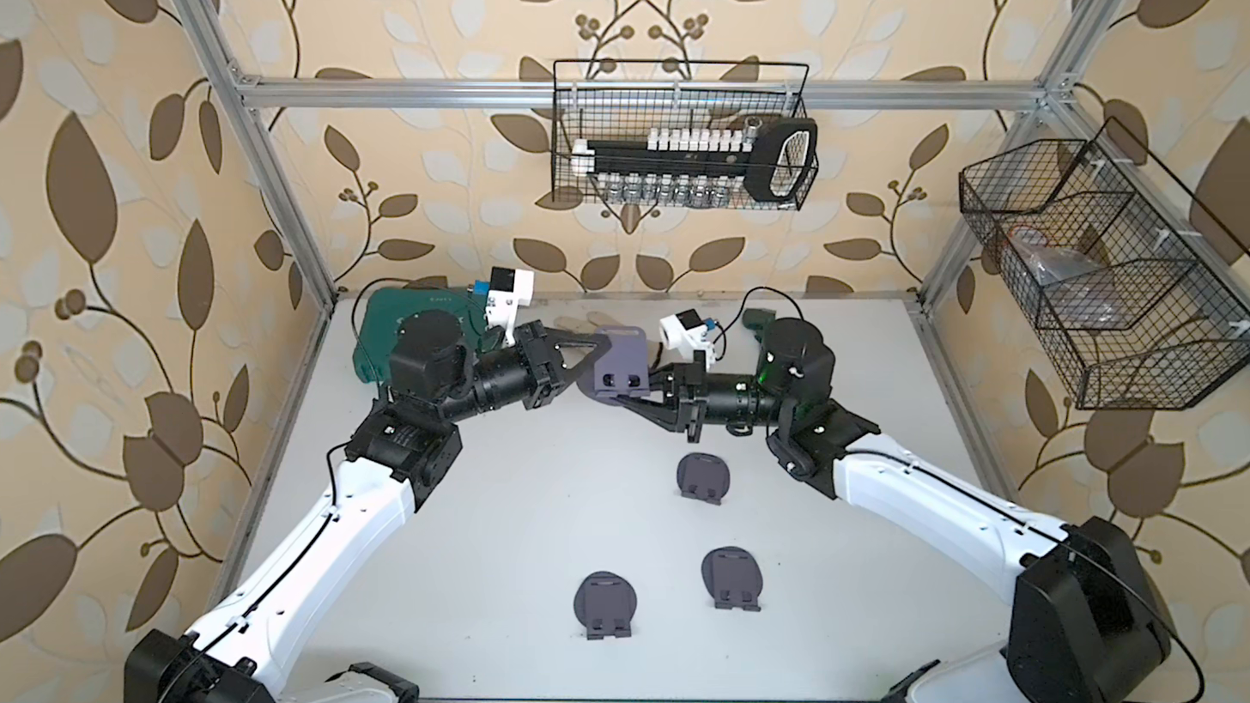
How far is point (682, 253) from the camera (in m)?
1.188
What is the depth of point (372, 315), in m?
1.140
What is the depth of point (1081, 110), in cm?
88.3
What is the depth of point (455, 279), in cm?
123.3
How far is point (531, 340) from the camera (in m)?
0.610
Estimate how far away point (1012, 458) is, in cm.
103.8
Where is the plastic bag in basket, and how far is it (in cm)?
(1079, 290), 71.3 cm
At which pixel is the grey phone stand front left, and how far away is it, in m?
(604, 603), 0.855 m
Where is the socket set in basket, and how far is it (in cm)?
(771, 159), 84.0 cm
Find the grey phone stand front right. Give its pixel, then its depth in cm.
(731, 575), 88.0 cm
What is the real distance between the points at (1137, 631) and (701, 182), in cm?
65.2
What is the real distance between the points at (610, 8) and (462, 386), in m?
0.589
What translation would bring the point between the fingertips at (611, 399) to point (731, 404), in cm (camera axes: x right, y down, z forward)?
12.4, 0.3, -3.8
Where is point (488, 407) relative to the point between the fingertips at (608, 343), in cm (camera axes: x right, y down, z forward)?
-11.9, 6.4, -5.7
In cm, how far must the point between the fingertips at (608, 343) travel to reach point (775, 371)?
17.5
